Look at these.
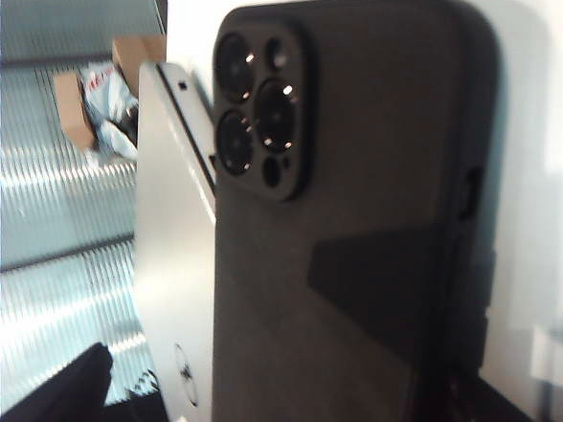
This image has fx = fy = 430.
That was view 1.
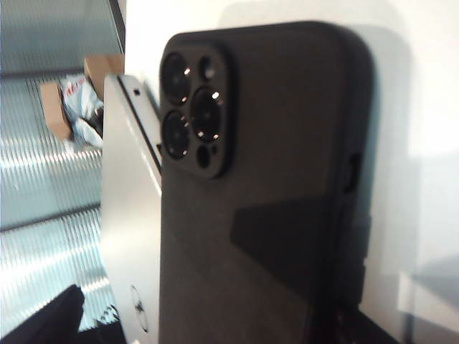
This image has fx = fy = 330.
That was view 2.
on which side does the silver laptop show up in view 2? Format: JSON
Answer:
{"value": "left"}
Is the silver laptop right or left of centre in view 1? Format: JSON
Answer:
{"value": "left"}
